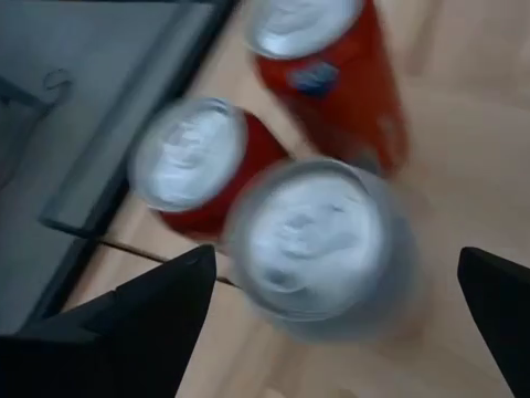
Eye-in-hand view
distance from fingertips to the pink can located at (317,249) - 1.4 cm
